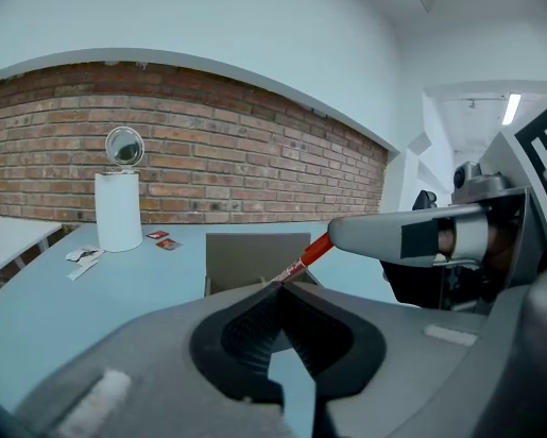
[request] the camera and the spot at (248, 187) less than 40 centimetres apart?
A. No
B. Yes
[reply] A. No
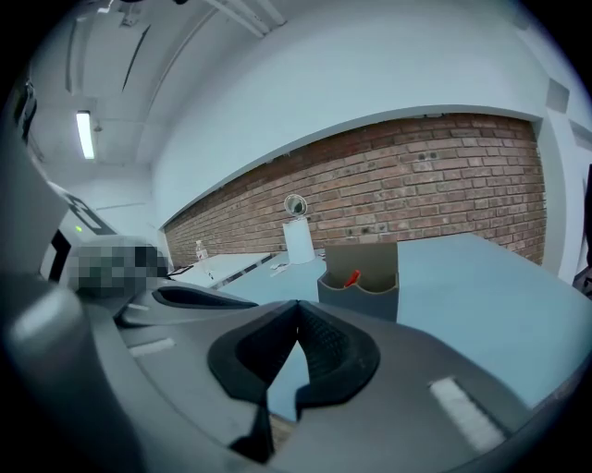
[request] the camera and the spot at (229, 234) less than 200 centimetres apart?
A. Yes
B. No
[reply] A. Yes
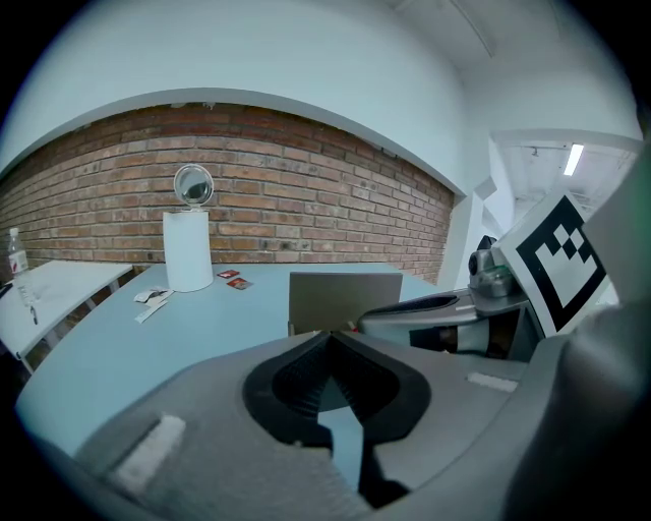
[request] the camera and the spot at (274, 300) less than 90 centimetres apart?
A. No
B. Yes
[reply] B. Yes
